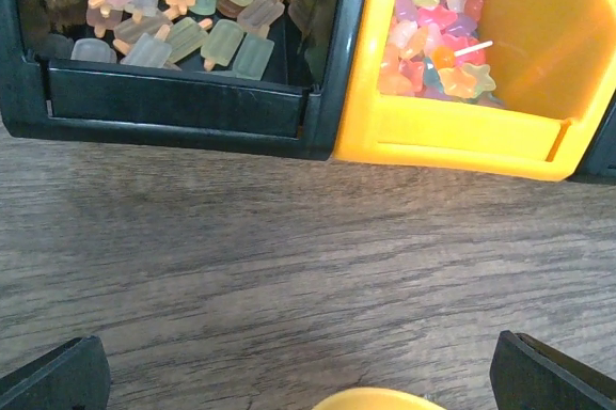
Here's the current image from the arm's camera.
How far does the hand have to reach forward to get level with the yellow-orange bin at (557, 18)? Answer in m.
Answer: 0.150 m
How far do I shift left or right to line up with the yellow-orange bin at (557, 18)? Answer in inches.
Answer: right by 5.0 in
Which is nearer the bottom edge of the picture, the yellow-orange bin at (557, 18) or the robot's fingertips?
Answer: the robot's fingertips
